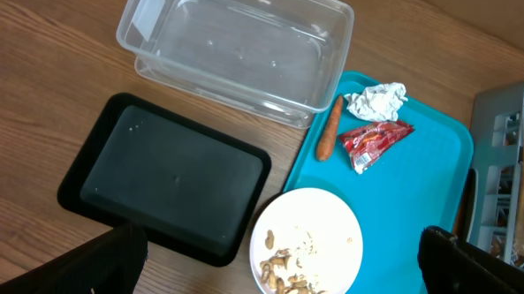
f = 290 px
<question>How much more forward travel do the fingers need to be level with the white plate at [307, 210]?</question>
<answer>29.9 cm more.</answer>
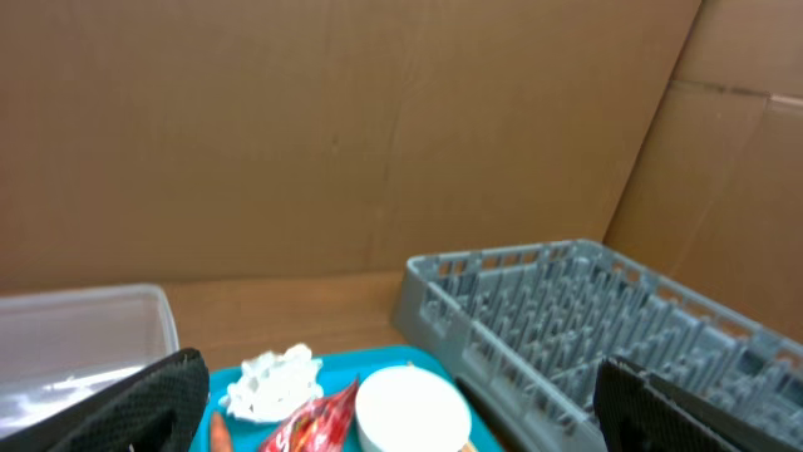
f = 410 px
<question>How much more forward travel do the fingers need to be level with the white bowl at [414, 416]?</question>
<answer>22.1 cm more.</answer>
